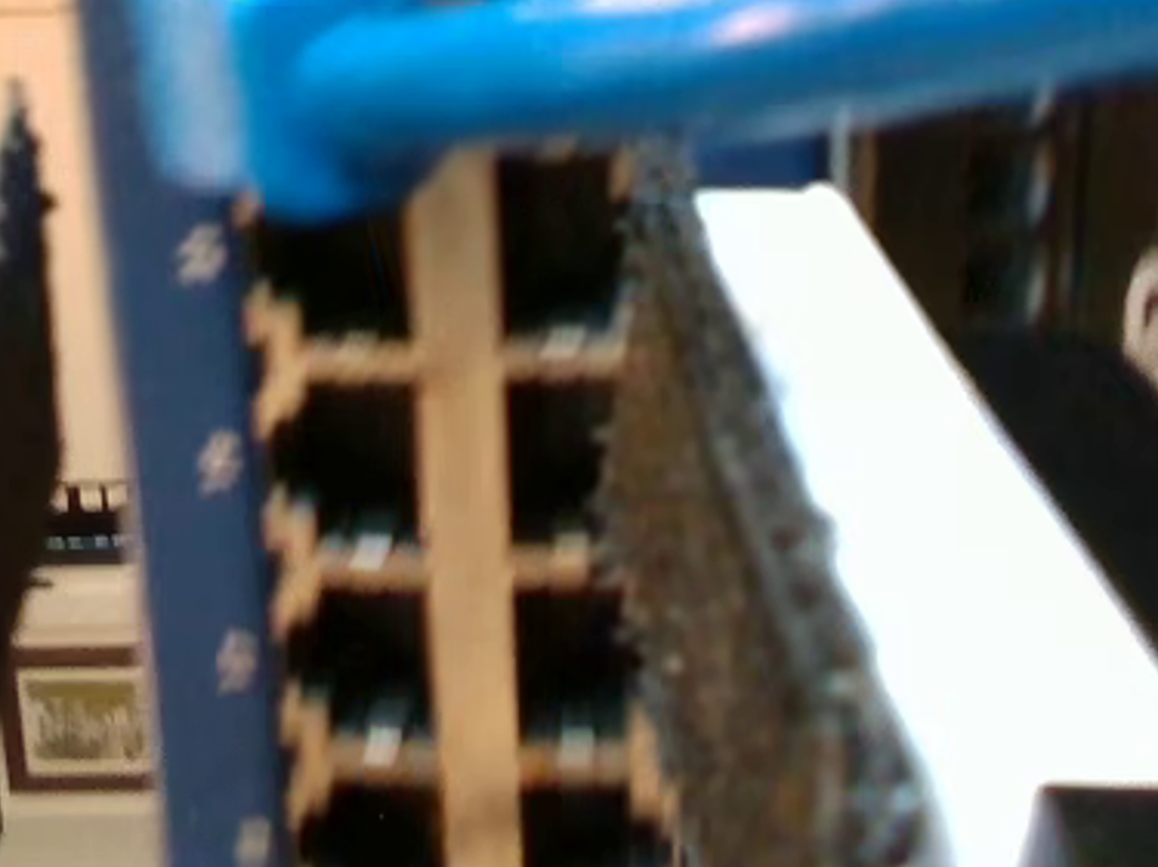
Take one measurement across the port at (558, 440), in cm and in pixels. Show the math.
Actual size ≈ 1.1 cm
Edges: (558, 384), (558, 544)
Size in pixels = 544 - 384 = 160 px
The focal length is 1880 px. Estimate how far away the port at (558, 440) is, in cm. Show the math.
Distance = focal length · actual size / size in pixels = 1880 · 1.1 / 160 = 12.9 cm
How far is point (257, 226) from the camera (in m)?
0.122
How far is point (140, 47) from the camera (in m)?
0.110
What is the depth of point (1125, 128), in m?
0.105
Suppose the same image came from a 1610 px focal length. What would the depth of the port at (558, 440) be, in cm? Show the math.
Distance = focal length · actual size / size in pixels = 1610 · 1.1 / 160 = 11.1 cm
